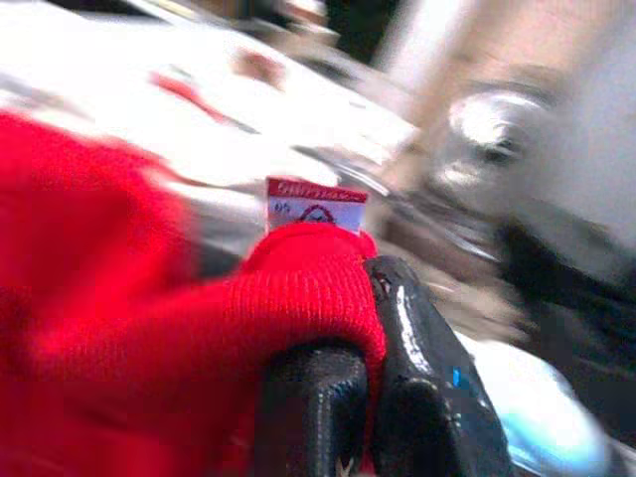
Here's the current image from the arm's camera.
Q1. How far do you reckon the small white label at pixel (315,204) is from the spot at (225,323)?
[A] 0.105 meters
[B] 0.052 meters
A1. [B]

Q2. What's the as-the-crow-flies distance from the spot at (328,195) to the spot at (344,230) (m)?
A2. 0.010 meters.

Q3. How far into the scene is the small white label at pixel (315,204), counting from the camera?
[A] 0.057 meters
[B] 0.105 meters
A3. [B]

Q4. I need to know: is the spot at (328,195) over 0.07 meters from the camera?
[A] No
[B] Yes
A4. [B]

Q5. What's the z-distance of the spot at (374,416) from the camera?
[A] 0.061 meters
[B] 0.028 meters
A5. [A]

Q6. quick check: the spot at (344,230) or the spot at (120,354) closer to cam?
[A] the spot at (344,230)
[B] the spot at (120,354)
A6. [B]

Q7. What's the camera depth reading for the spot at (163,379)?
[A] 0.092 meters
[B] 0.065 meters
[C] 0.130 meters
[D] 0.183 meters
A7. [B]

